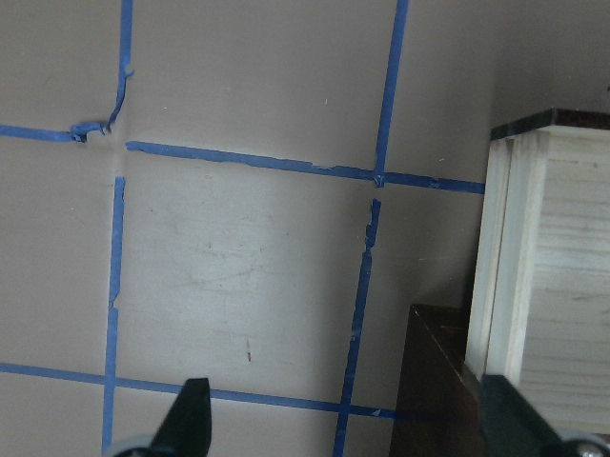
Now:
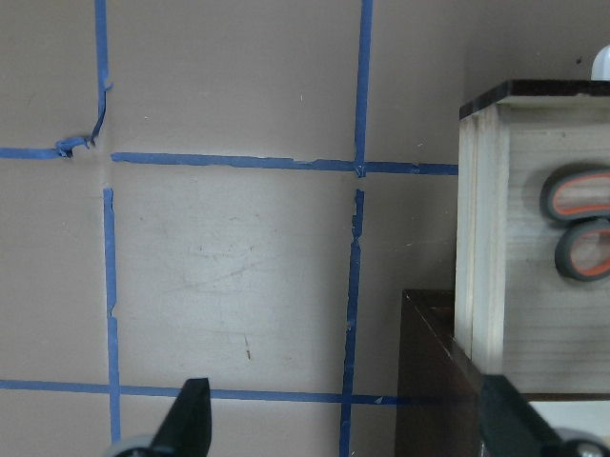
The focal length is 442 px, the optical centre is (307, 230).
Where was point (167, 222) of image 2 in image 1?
[178, 216]
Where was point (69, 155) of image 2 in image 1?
[83, 140]
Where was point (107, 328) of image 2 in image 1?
[107, 319]
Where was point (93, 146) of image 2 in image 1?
[109, 132]
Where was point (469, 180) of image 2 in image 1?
[497, 204]
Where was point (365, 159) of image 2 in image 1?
[385, 169]
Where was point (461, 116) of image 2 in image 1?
[493, 137]
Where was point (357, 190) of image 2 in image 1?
[374, 200]
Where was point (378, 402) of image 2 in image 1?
[376, 414]
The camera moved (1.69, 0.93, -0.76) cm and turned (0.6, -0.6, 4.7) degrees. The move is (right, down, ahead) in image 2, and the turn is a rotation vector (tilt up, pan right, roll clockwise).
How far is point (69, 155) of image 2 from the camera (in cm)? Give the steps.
Same point in image 1: (83, 140)
Lens distortion: small
With the camera's turn undone = (83, 140) rotated by (-0.6, 0.6, -4.7) degrees = (83, 164)
Disparity in x = 83 − 69 = 14 px
Pixels from centre = 83 − 307 = -224 px
Depth = (focal length × move right − pixels from centre × move ahead) ÷ disparity = (442 × 1.69 − (-224) × (-0.76)) ÷ 14 = (746.98 − 170.24) ÷ 14 = 576.74 ÷ 14 = 41.2 cm
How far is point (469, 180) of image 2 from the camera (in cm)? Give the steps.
Same point in image 1: (497, 204)
Lens distortion: small
With the camera's turn undone = (497, 204) rotated by (-0.6, 0.6, -4.7) degrees = (500, 193)
Disparity in x = 500 − 469 = 31 px
Pixels from centre = 500 − 307 = 193 px
Depth = (focal length × move right − pixels from centre × move ahead) ÷ disparity = (442 × 1.69 − 193 × (-0.76)) ÷ 31 = (746.98 − (-146.68)) ÷ 31 = 893.66 ÷ 31 = 28.8 cm
